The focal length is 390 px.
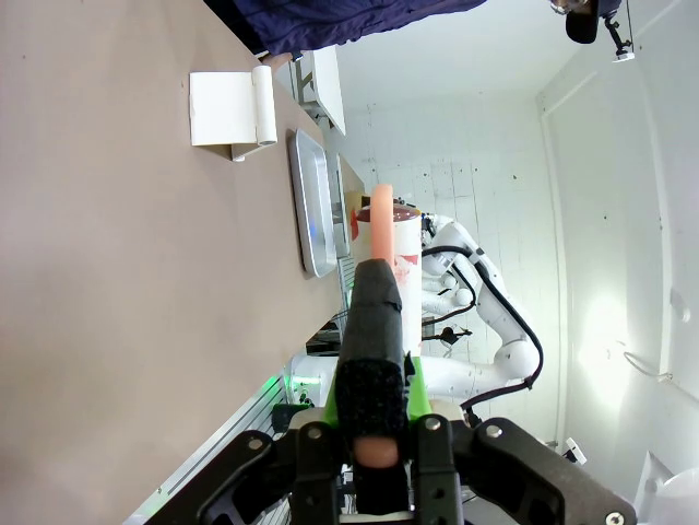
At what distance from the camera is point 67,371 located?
232mm

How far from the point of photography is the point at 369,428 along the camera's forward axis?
0.108 m

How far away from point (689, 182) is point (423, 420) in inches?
91.82

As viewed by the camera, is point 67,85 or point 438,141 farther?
point 438,141

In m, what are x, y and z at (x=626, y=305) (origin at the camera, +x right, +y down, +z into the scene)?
(1.929, 0.161, 2.376)

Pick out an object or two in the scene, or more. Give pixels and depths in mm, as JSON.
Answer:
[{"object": "table", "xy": [119, 284], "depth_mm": 304}]

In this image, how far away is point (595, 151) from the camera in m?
2.592

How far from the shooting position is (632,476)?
210.8cm

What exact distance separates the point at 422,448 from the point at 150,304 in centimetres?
33.0

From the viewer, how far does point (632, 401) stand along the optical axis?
2.241 metres

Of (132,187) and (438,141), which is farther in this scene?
(438,141)

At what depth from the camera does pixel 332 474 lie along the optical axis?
0.304 ft

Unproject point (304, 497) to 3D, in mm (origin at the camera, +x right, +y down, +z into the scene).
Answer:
(-13, 51, 85)

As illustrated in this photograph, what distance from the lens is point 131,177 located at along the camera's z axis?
1.068 ft

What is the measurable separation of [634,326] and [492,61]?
8.116 feet

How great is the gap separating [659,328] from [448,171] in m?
2.738

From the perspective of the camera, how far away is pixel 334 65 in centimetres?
183.3

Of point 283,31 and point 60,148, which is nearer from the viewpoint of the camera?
point 60,148
